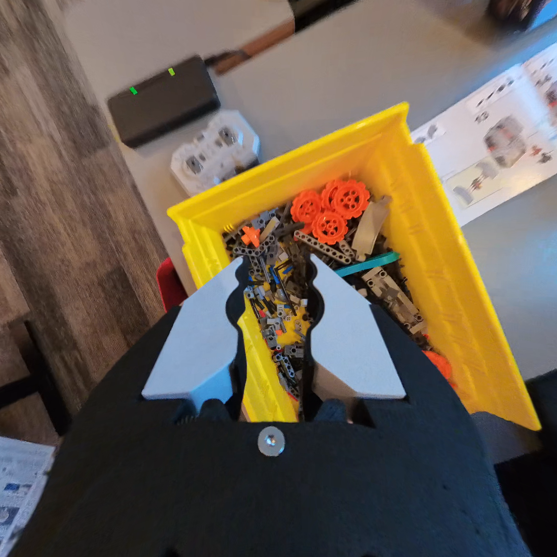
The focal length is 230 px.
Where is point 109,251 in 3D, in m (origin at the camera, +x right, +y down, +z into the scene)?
(-0.766, -0.124, 1.058)

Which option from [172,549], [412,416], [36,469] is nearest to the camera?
[172,549]

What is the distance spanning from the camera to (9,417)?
3.651 ft

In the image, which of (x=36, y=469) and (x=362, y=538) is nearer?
(x=362, y=538)

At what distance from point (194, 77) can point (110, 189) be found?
3.370 feet

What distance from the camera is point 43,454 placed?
2.737ft

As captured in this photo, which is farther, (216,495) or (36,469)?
(36,469)

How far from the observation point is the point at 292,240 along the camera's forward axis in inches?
11.04

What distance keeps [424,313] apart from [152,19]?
0.492 metres

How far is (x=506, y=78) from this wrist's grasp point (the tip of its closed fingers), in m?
0.333

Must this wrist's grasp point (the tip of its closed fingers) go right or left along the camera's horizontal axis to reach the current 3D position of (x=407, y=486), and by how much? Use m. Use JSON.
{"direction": "right", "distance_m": 0.025}

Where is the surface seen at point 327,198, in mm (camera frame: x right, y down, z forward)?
(55, -90, 265)

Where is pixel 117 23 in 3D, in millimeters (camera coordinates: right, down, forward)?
(-206, -326, 299)

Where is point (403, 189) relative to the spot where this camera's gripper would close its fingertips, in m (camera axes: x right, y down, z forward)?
(0.117, -0.069, 0.066)

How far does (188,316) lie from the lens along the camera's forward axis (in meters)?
0.089

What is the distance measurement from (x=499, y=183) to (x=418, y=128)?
0.364 feet

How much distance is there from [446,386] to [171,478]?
70 mm

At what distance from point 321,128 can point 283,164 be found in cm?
13.5

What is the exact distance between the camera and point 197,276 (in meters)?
0.199

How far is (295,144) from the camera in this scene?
11.36 inches

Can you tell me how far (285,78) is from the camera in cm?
28.7

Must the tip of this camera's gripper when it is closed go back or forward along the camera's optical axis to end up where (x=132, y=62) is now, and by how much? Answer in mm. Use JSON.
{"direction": "forward", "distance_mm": 146}

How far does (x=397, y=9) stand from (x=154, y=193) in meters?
0.364

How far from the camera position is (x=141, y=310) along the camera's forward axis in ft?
3.465

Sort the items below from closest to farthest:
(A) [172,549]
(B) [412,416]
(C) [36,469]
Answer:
(A) [172,549] → (B) [412,416] → (C) [36,469]

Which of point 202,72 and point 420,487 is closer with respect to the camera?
point 420,487

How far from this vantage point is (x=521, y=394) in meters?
0.186
